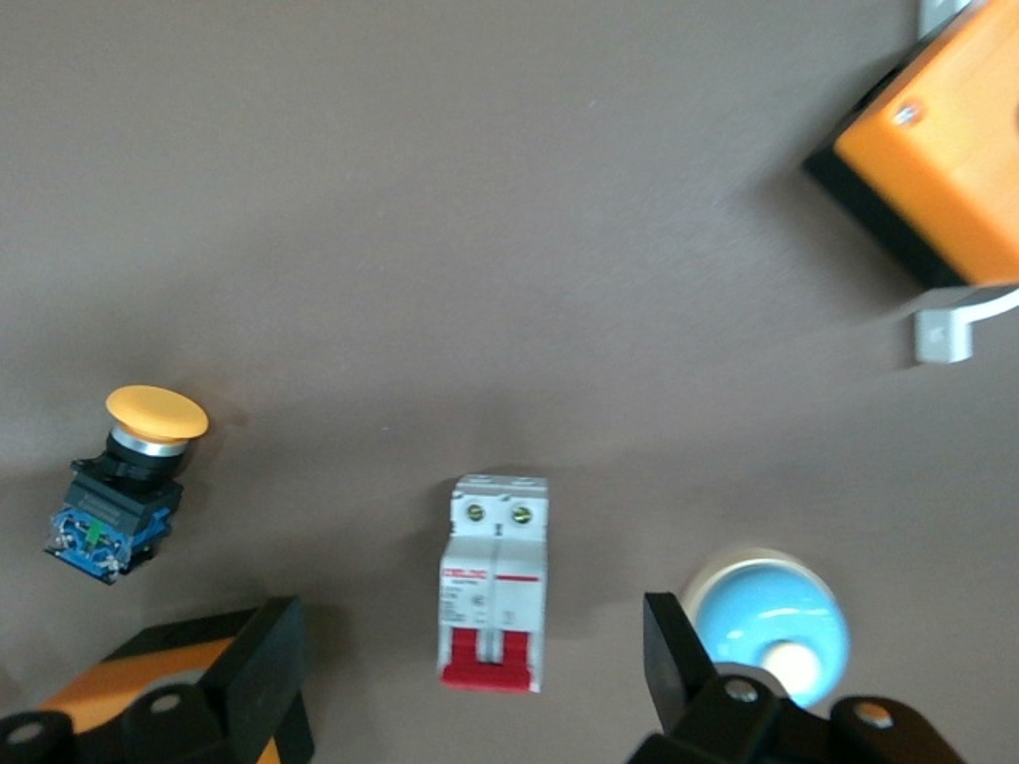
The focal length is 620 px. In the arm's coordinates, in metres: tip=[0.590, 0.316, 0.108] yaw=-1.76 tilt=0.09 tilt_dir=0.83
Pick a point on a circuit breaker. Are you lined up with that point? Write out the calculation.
Circuit breaker: pixel (494, 581)
Going straight down, the gripper lands at: (495, 533)
Gap right in the picture ≈ 0.001 m
Gap up in the picture ≈ -0.011 m
Picture right, in the arm's axes = (cos(yaw), sin(yaw)) = (cos(-1.76), sin(-1.76)) = (-0.188, -0.982)
Picture up, in the arm's axes = (-sin(yaw), cos(yaw)) = (0.982, -0.188)
Move = gap right · picture right + gap up · picture up = 0.001 · (-0.188, -0.982) + (-0.011) · (0.982, -0.188) = (-0.011, 0.001) m
Target = tip + move = (0.590, 0.316) + (-0.011, 0.001) = (0.579, 0.317) m
Distance to move = √((-0.011)² + 0.001²) = 0.011 m
Lined up (within 0.02 m)? 0.011 < 0.02, so yes
